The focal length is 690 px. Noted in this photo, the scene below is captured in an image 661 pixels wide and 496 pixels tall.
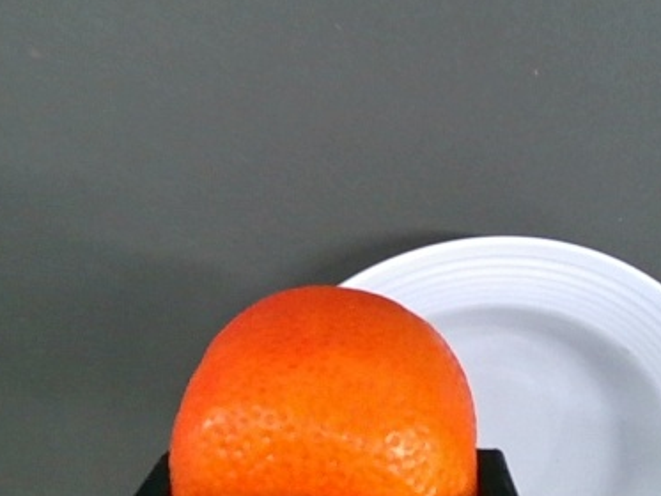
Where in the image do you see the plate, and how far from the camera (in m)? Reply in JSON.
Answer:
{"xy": [594, 397], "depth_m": 0.294}

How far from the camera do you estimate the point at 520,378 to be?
0.29 metres

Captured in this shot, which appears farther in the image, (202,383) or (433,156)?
(433,156)

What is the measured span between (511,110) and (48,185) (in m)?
0.19

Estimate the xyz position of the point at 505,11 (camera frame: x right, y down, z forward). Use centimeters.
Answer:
(6.9, -9.3, 26.5)

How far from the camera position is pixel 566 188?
28.3 cm

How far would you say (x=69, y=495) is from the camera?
1.087 ft

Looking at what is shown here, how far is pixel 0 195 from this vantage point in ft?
0.96

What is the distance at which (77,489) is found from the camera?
331 millimetres

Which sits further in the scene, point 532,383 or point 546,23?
point 532,383

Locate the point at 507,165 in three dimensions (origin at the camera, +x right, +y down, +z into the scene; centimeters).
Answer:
(7.4, -3.4, 28.2)

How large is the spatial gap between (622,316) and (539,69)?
104 mm

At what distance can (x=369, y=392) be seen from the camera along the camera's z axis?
0.13 meters

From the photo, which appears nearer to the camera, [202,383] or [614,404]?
[202,383]

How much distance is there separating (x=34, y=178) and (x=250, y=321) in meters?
0.18

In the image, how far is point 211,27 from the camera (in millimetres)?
273

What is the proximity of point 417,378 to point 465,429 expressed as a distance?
0.048ft

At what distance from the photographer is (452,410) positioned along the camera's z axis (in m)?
0.13
